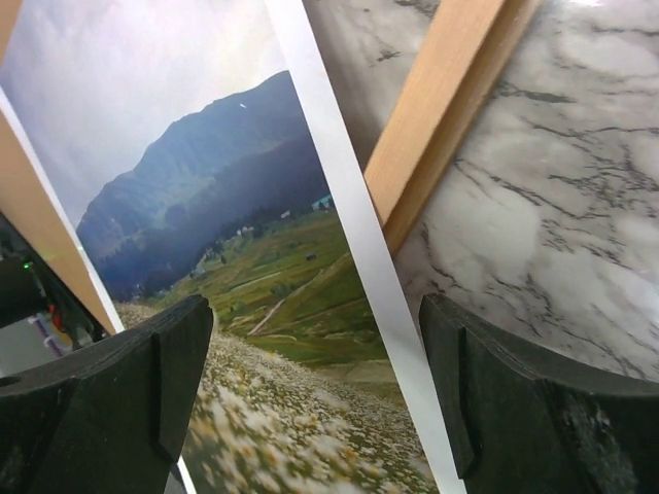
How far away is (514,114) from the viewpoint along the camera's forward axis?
0.120 metres

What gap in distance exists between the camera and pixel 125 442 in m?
0.088

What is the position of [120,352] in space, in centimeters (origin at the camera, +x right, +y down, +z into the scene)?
(-4.7, 2.3, 9.0)

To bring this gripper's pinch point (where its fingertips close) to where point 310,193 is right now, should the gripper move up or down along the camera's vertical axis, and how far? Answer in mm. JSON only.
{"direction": "up", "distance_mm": 41}

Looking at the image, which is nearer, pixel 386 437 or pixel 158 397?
pixel 158 397

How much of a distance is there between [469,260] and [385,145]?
0.172 ft

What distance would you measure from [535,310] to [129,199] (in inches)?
9.24

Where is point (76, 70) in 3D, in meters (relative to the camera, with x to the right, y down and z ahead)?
(-0.152, -0.106, 0.238)

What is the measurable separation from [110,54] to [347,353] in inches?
7.78

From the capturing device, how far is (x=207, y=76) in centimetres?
17.6

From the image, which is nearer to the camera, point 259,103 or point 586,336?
point 586,336

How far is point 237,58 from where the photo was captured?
16.2cm

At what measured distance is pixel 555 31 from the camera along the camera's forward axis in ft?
0.351

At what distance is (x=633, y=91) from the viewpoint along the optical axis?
10.2cm

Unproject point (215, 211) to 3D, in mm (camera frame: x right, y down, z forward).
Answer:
(-58, -19, 200)

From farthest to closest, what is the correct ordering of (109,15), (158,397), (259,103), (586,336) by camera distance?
(109,15) > (259,103) > (586,336) > (158,397)

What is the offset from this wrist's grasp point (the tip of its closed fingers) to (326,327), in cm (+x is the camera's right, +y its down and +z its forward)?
(0.4, 1.4, 2.3)

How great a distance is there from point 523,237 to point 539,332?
35 millimetres

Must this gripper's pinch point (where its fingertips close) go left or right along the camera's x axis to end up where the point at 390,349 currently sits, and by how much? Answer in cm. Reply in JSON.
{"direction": "right", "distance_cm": 2.8}

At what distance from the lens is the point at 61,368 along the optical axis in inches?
3.20

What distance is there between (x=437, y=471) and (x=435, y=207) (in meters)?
0.103

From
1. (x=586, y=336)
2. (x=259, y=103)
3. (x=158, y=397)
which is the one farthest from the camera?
(x=259, y=103)

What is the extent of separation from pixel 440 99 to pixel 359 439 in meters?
0.145

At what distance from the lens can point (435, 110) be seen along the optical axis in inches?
4.43

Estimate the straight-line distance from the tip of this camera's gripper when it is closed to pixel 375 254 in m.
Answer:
0.028

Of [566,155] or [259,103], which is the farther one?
[259,103]

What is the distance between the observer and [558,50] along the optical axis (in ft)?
0.355
